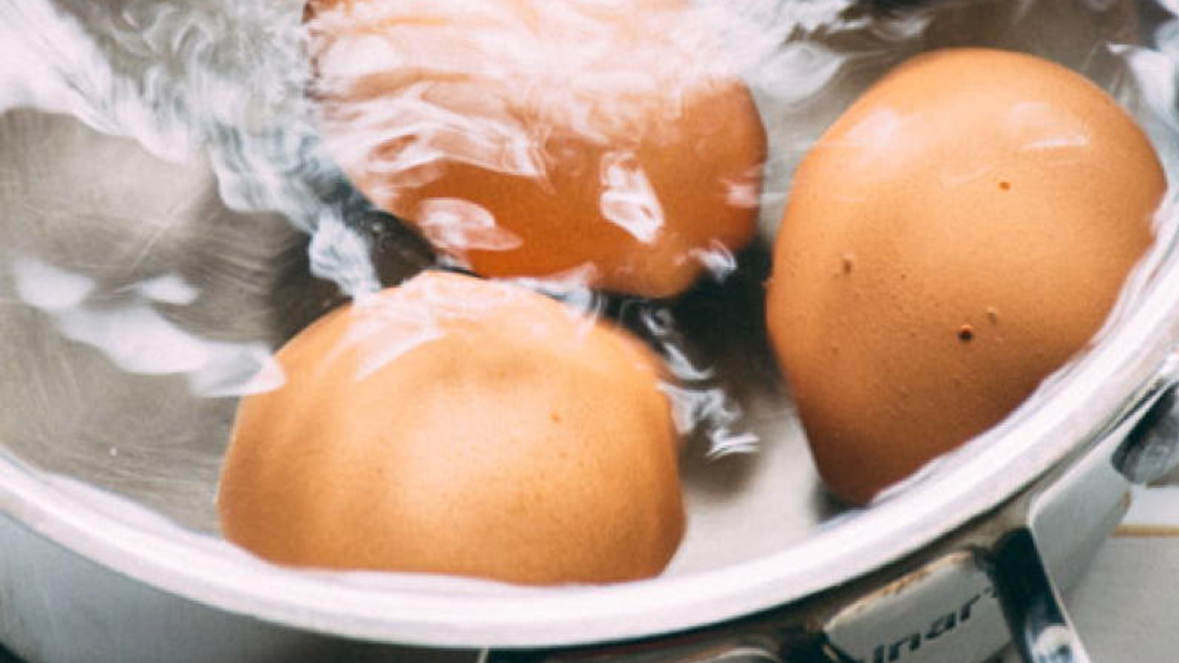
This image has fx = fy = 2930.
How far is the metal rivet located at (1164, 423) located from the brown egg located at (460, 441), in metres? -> 0.081 m
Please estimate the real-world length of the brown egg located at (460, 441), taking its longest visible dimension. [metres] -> 0.053 m
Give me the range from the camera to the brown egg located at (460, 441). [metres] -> 0.340 m
